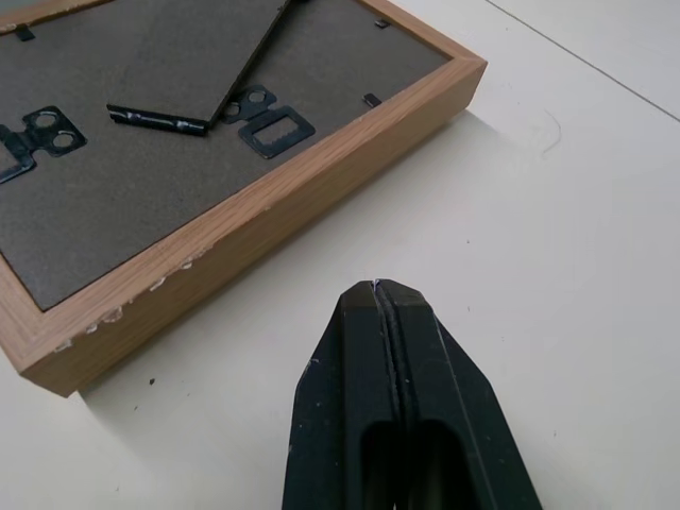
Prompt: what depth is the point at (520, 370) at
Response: 0.123 metres

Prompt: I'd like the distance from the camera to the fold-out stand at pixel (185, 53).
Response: 0.149 metres

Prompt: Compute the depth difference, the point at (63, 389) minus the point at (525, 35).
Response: -0.129 metres

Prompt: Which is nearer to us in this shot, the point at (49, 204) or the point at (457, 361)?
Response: the point at (457, 361)

